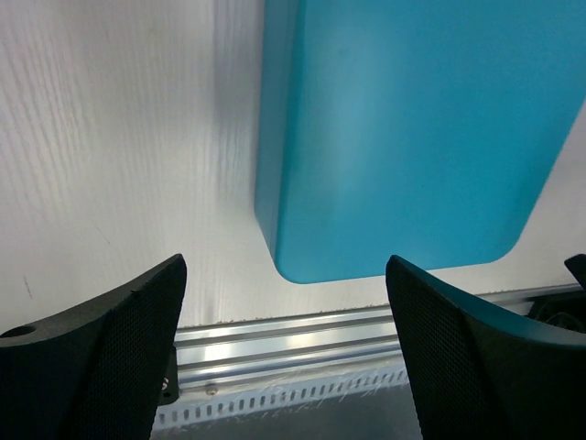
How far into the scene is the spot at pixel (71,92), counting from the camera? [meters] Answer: About 0.192 m from the camera.
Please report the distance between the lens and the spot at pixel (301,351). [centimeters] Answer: About 35.3 cm from the camera.
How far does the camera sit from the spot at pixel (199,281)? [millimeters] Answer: 278 mm.
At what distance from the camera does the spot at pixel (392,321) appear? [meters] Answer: Estimated at 0.368 m.
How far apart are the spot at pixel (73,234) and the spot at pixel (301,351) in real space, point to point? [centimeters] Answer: Roughly 22.8 cm.
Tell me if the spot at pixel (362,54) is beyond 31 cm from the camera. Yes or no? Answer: No.
